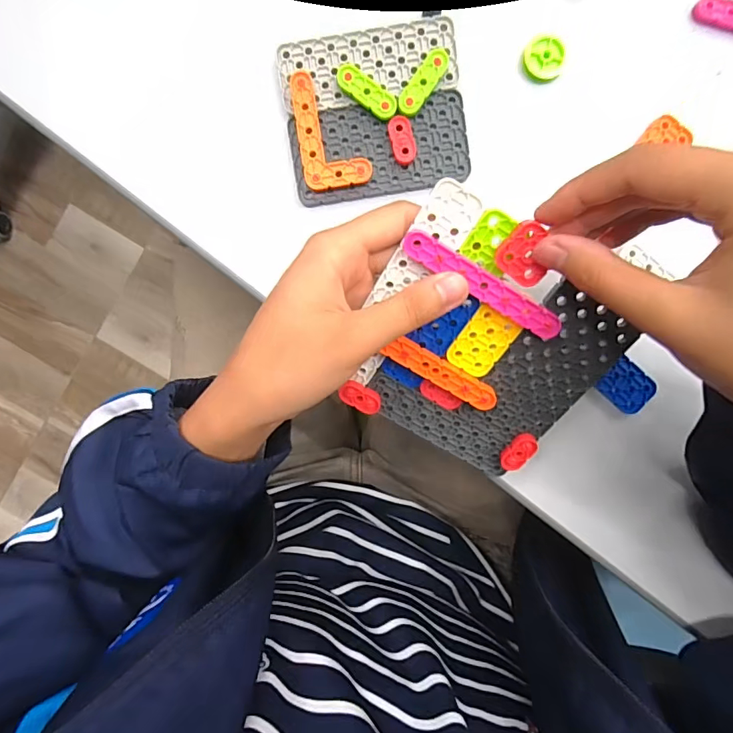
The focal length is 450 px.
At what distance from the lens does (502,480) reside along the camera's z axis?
27.8 cm

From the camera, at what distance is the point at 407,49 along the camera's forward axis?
0.251 metres

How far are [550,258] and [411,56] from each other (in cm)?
14.8

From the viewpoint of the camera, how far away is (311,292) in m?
0.199

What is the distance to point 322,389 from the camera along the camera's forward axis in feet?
0.661

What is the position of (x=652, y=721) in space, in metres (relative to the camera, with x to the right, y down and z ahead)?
(0.102, 0.127, 0.162)

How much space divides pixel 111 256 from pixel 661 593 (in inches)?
37.50

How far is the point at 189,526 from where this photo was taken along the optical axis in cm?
25.3

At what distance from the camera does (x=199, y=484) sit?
236 mm

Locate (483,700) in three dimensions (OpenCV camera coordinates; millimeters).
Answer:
(57, 162, 220)

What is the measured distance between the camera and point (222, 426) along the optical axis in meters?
0.212

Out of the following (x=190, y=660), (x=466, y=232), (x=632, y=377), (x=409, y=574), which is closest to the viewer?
(x=190, y=660)

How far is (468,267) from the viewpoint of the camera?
0.212 m

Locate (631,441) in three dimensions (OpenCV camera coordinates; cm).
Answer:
(16.2, 4.6, 27.8)

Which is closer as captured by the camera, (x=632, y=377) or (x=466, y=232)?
(x=466, y=232)

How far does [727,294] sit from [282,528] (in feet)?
1.059

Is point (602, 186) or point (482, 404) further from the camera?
point (482, 404)

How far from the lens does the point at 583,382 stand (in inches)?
9.52

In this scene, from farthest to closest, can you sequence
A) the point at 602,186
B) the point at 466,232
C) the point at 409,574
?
the point at 409,574 > the point at 466,232 > the point at 602,186

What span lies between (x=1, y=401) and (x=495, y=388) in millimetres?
1034

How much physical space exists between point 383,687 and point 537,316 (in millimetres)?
187

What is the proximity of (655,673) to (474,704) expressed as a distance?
13.1 centimetres

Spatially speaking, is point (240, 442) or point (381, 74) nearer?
point (240, 442)
